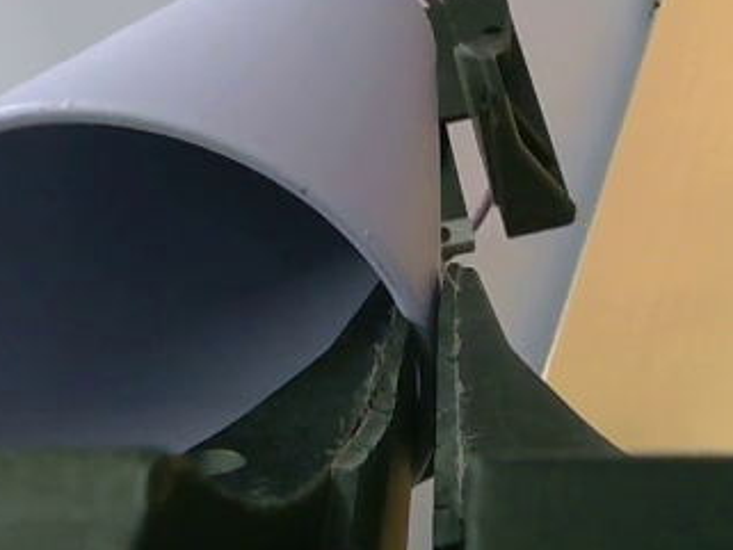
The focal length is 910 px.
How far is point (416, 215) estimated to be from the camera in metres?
0.139

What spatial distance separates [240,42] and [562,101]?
0.894 meters

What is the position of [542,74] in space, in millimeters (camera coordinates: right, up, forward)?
(195, 223, 976)

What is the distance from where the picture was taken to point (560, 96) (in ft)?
3.236

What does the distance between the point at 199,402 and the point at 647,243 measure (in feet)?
2.413

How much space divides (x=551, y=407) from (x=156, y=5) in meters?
0.798

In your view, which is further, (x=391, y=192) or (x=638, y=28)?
(x=638, y=28)

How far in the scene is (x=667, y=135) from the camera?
2.898 ft

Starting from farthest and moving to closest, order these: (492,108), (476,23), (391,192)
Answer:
1. (476,23)
2. (492,108)
3. (391,192)

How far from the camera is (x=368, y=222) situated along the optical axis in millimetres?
118

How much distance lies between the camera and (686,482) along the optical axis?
0.108 feet

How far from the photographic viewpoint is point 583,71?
998mm

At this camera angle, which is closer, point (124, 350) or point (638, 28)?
point (124, 350)

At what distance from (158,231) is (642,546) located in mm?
173

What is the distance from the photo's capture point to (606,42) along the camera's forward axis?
3.311ft

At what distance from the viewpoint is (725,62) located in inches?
33.18

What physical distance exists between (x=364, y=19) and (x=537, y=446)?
0.398ft

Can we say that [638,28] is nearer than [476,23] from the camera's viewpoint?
No

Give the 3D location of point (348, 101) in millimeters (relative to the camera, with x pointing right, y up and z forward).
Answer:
(-3, 27, 142)

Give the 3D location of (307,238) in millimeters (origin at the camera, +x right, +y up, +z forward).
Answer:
(-13, 9, 213)

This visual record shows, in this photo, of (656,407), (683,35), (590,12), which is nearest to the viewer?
(656,407)

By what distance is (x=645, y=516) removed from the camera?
32 mm

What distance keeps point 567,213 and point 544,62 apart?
758 mm
